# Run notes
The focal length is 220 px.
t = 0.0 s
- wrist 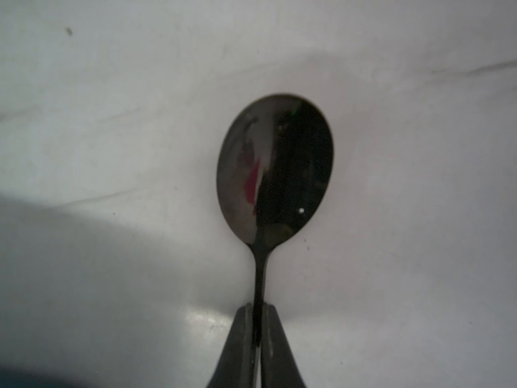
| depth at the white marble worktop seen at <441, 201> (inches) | 3.5 |
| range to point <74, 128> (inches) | 3.0 |
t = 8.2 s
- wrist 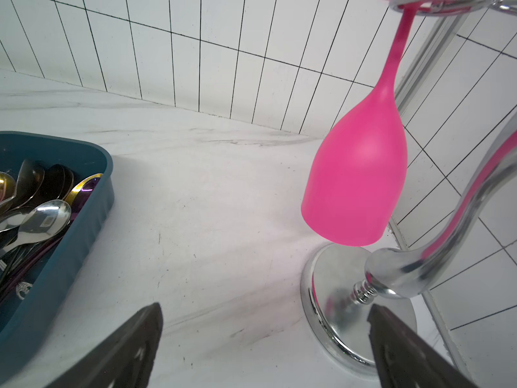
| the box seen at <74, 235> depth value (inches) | 8.2 |
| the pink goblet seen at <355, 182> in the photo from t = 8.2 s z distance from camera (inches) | 6.6 |
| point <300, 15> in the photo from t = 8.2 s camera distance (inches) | 16.3 |
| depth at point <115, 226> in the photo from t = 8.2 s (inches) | 11.3 |
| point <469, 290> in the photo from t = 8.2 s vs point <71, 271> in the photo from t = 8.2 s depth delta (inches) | 4.0 |
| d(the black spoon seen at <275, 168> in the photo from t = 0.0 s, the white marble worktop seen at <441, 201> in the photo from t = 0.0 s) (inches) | 2.8 |
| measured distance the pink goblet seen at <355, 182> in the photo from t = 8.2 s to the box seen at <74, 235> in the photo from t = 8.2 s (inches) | 10.1 |
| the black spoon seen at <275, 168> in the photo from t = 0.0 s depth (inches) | 3.0 |
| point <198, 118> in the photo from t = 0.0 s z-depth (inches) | 3.1 |
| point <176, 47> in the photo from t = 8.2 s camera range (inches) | 18.4 |
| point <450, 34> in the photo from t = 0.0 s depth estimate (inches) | 3.1 |
